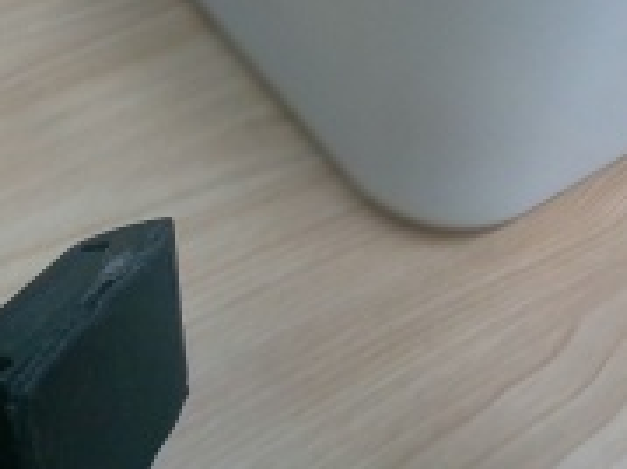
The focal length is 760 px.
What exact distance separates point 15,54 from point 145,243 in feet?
0.499

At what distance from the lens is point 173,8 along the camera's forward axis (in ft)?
0.780

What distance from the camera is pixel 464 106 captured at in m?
0.148

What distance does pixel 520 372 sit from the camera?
0.169 meters

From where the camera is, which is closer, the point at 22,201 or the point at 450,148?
the point at 450,148

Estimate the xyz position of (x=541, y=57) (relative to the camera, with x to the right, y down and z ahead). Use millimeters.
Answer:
(42, -32, 135)

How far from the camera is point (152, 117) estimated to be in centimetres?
21.1

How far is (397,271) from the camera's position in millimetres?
185

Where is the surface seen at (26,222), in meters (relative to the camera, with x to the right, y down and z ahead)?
(-0.067, -0.003, 0.191)

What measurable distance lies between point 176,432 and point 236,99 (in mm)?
96

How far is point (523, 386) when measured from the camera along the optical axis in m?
0.167

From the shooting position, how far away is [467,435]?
6.32 inches

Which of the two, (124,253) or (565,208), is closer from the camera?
(124,253)

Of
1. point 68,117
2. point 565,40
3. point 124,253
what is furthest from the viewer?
point 68,117

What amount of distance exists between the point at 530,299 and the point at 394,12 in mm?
80

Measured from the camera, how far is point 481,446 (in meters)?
0.159

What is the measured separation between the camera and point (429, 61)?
0.465 feet

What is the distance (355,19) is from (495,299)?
2.94 inches

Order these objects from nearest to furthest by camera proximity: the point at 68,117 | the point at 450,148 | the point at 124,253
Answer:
1. the point at 124,253
2. the point at 450,148
3. the point at 68,117

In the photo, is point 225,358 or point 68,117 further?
point 68,117

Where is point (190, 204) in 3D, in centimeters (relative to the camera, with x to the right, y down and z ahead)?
(-3.0, -0.7, 19.5)

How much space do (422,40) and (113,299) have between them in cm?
8.1
